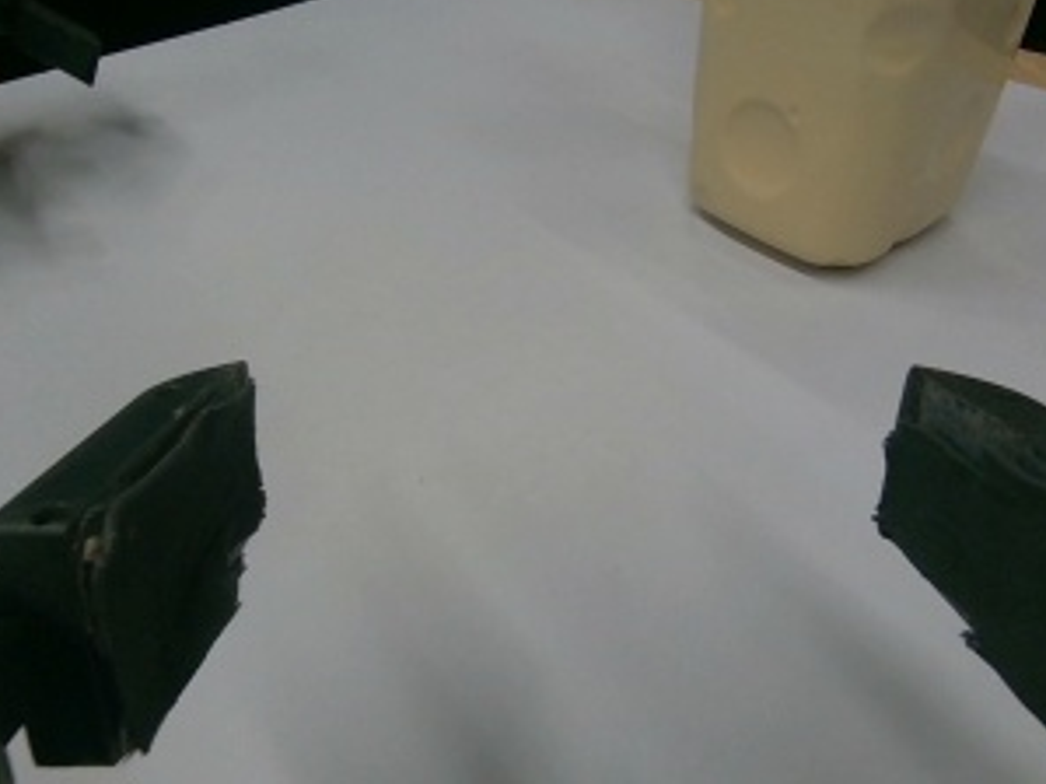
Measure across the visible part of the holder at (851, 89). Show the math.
Real span ≈ 9.8 cm
Edges: (694, 105), (995, 105)
Span in pixels = 995 - 694 = 301 px
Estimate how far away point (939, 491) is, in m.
0.09
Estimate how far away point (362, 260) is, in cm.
30.3
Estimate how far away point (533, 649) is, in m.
0.18
